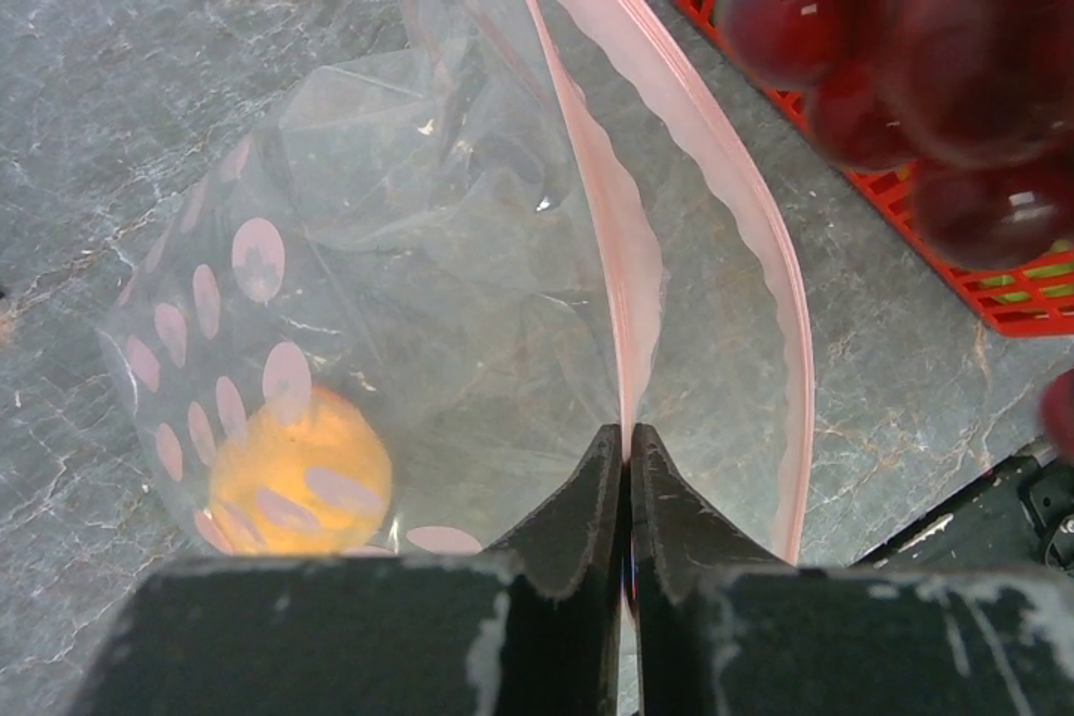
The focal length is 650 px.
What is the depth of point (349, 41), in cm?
37.1
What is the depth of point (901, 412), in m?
0.42
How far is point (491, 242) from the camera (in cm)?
33.8
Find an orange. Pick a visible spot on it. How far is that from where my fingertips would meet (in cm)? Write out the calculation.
Where the fingertips would meet: pixel (626, 440), depth ≈ 14.9 cm
Orange: pixel (299, 470), depth ≈ 32.3 cm
Ahead = object depth - fingertip depth = 32.3 - 14.9 = 17.4 cm
Right of the fingertips ≈ -16.7 cm
Down from the fingertips ≈ 3.7 cm
Total distance = sqrt(ahead^2 + right^2 + down^2) = sqrt(17.4^2 + (-16.7)^2 + 3.7^2) = 24.4 cm
